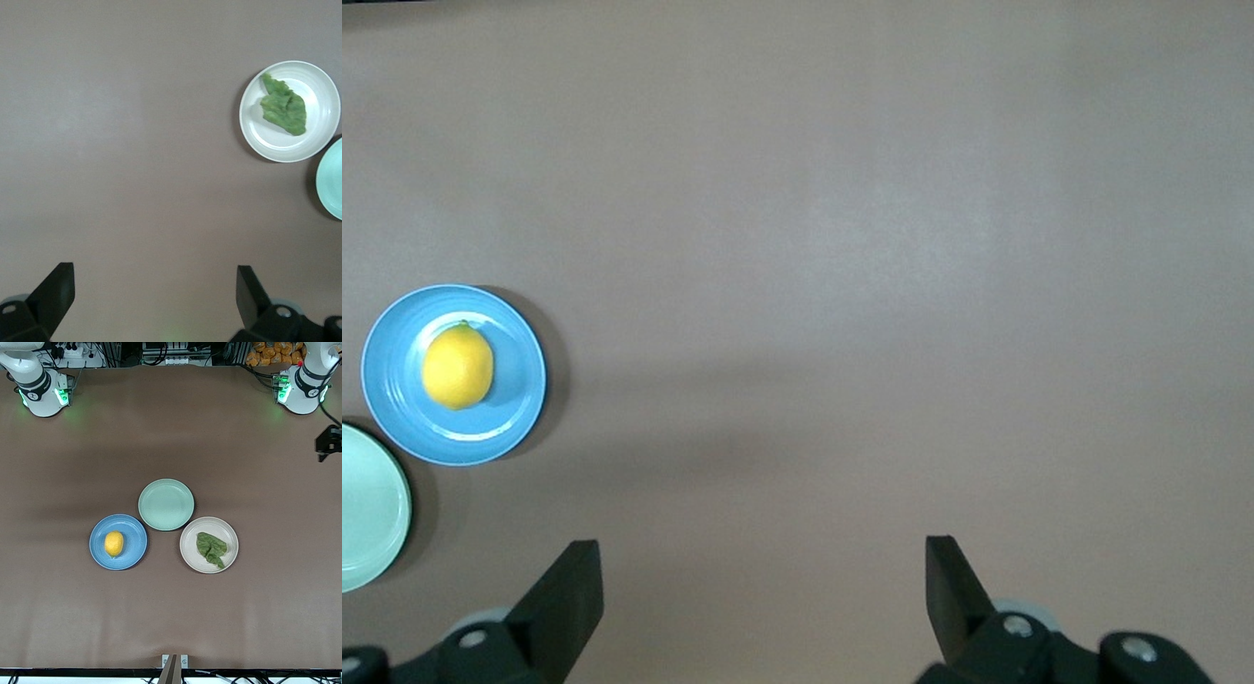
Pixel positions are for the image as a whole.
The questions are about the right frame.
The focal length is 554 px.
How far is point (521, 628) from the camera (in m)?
0.112
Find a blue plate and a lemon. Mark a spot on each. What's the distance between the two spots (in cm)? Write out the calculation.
Blue plate: pixel (513, 402), depth ~ 60.5 cm
Lemon: pixel (457, 366), depth ~ 55.0 cm
Gap in the image plane ~ 5.1 cm
Depth gap = 60.5 - 55.0 = 5.5 cm
Straight-line distance = sqrt(gap in the image plane**2 + depth gap**2) = sqrt(5.1**2 + 5.5**2) = 7.5 cm
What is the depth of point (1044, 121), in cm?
58.8
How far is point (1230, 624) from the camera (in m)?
0.631
